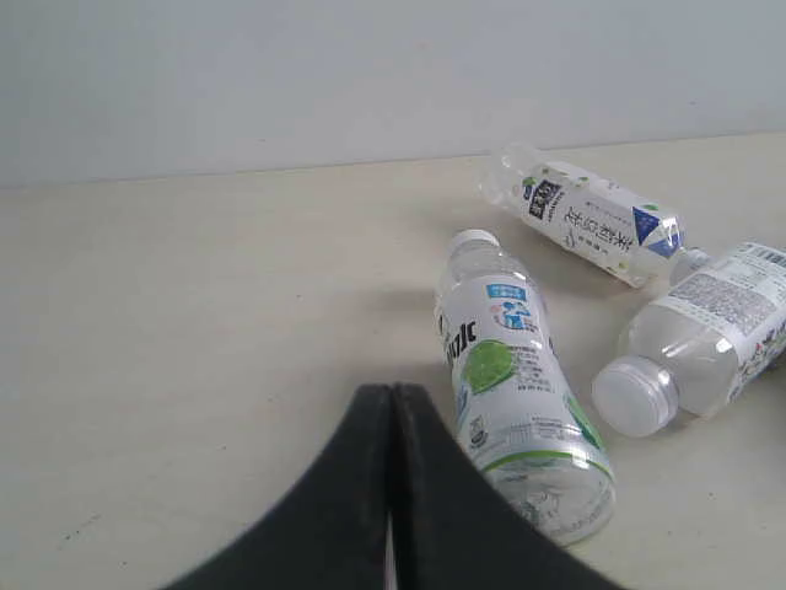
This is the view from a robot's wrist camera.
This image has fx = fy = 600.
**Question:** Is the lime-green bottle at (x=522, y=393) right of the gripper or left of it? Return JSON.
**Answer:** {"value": "right"}

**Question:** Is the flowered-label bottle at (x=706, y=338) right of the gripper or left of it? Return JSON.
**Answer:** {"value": "right"}

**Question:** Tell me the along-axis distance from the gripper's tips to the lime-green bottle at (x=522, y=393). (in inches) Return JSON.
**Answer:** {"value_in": 5.6}

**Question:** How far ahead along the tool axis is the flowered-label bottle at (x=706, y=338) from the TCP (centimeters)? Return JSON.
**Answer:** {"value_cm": 19.4}

